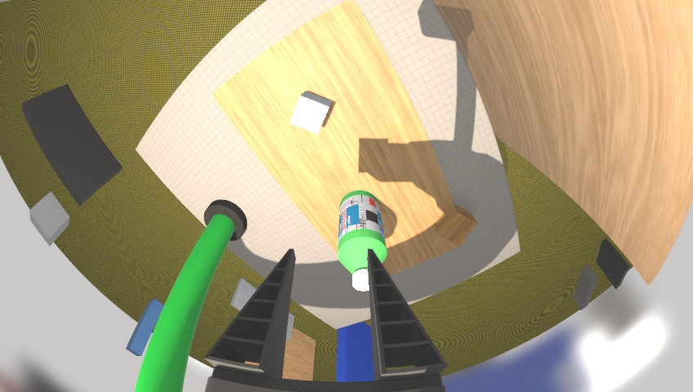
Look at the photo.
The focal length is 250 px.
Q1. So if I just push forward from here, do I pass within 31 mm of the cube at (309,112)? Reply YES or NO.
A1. NO

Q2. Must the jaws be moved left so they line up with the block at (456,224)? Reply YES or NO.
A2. NO

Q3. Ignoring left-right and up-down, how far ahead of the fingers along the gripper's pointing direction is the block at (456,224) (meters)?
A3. 0.221 m

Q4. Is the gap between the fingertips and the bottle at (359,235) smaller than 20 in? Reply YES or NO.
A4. YES

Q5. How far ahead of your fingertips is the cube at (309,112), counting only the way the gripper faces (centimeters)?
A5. 21.9 cm

